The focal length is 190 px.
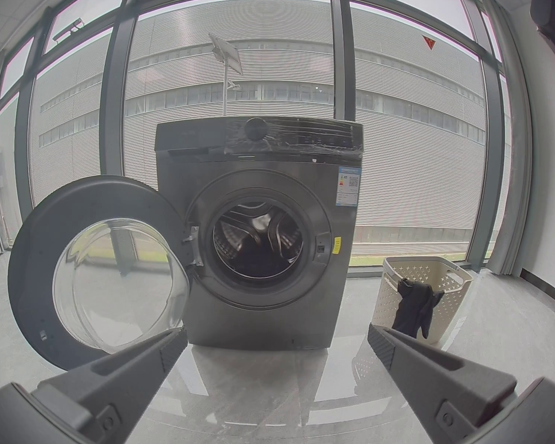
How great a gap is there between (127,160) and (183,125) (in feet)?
3.236

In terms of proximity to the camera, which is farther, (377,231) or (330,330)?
(377,231)

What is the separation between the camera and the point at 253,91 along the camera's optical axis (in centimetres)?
99.9

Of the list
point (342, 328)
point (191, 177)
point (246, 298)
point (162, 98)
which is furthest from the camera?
point (162, 98)

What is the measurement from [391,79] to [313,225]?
3.944 feet

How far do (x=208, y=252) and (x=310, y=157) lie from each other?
40.4 cm

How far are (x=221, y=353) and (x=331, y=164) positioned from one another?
79.1cm

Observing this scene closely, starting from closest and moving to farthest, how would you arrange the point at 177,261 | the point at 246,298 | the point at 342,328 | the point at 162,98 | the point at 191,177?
the point at 177,261, the point at 191,177, the point at 246,298, the point at 342,328, the point at 162,98

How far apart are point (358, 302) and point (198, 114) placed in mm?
1454

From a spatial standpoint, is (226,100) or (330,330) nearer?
(330,330)

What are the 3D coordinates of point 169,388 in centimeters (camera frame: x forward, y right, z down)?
(47.0, -37.7, 57.5)

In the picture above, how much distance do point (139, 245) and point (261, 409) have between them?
0.606 metres

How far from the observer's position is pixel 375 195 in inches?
46.38

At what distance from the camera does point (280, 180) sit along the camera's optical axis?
51.4 cm

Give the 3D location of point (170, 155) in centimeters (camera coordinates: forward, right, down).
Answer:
(48.0, -29.4, -18.8)

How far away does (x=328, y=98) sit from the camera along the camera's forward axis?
1013 mm

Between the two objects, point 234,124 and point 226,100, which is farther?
point 226,100

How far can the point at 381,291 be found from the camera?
75.9 cm

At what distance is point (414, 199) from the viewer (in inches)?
46.97

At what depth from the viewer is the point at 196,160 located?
0.487 metres

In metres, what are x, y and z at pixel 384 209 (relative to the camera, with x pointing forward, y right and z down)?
(1.207, 0.725, -0.089)

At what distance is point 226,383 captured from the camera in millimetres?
529

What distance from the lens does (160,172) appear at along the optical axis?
49.3 cm
